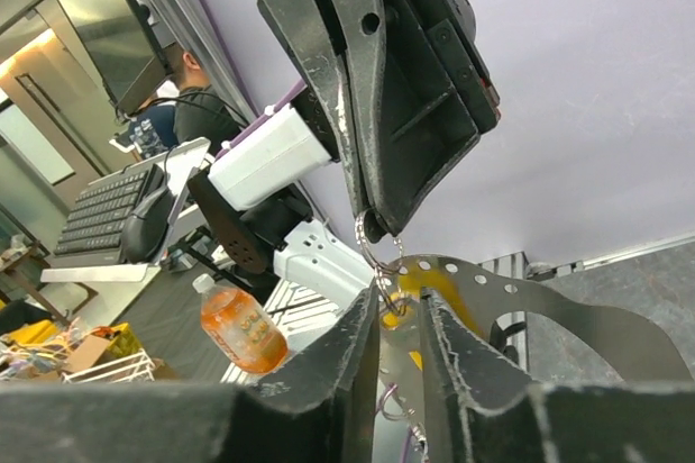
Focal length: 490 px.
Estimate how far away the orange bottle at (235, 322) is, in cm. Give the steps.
Physical size ≈ 9.0 cm
Endpoints: (215, 341), (257, 304)
Apparent size = √((257 − 215)² + (341 − 304)²) = 56 px
Depth = focal length × physical size / apparent size = 490 × 9.0 / 56 = 78.8 cm
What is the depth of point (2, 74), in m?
4.305
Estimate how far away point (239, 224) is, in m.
0.499
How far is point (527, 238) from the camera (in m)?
0.790
